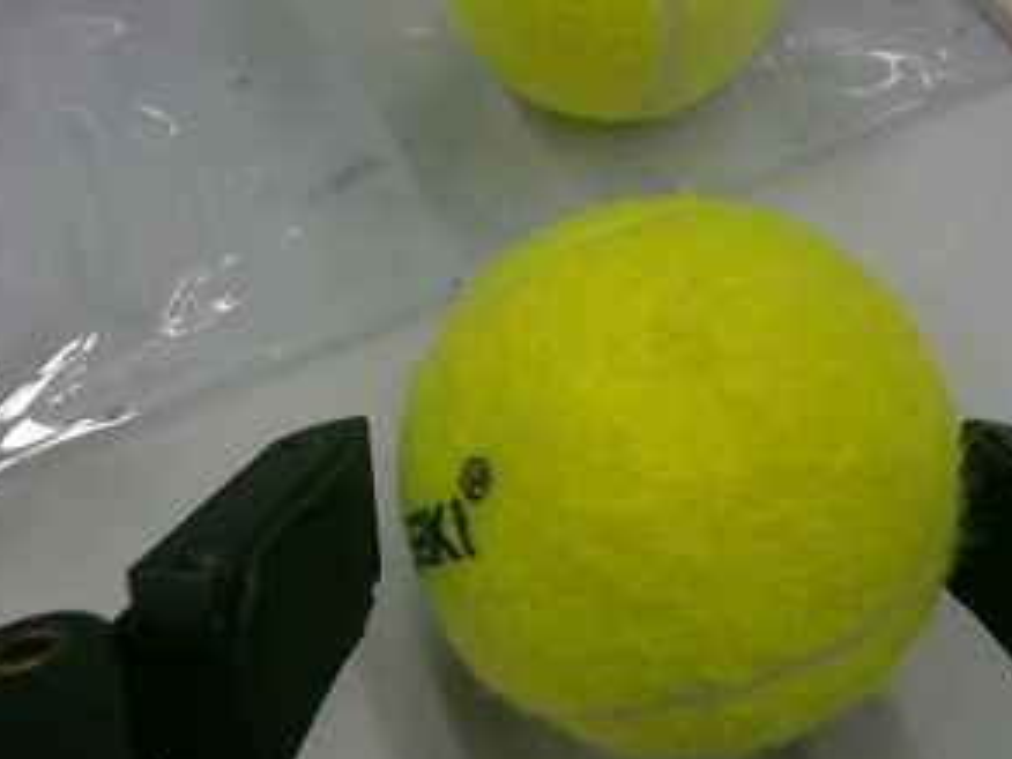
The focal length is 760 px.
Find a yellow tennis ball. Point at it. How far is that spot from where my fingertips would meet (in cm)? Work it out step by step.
Where the fingertips would meet: pixel (658, 458), depth ≈ 11.2 cm
Yellow tennis ball: pixel (684, 493), depth ≈ 6.4 cm
Forward = object depth - fingertip depth = 6.4 - 11.2 = -4.8 cm
Right of the fingertips ≈ -0.2 cm
Down from the fingertips ≈ 0.0 cm
Distance = sqrt(forward^2 + right^2 + down^2) = sqrt((-4.8)^2 + (-0.2)^2 + 0.0^2) = 4.8 cm
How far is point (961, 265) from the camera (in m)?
0.148
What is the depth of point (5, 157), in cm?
15.3
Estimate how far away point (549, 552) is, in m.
0.067
